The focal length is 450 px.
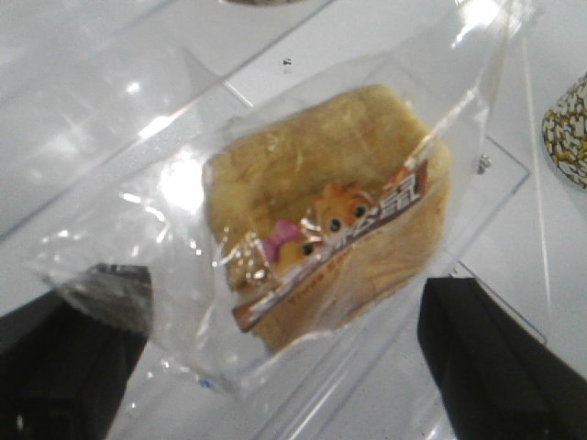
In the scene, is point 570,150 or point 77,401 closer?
point 77,401

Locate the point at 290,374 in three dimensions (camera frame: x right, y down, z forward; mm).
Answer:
(-2, 104, 268)

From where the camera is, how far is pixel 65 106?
1.057 ft

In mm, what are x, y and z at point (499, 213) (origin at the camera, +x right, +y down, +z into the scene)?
(150, 10, 330)

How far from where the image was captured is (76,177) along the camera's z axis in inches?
11.90

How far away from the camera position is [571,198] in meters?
0.343

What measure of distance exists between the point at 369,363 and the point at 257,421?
2.92 inches

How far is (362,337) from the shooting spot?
28.2 centimetres

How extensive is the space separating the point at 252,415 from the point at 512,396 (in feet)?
0.699

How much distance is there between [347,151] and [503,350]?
0.092 meters

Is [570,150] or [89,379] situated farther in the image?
[570,150]

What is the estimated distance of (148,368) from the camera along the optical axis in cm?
25.8

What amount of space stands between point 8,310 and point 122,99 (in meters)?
0.158

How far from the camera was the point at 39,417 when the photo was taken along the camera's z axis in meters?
0.066

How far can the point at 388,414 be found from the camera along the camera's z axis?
0.266 meters

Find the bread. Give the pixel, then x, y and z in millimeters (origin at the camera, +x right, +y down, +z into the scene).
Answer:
(330, 211), at (12, 4, 148)

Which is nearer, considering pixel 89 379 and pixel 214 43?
pixel 89 379

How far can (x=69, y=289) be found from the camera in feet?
0.290
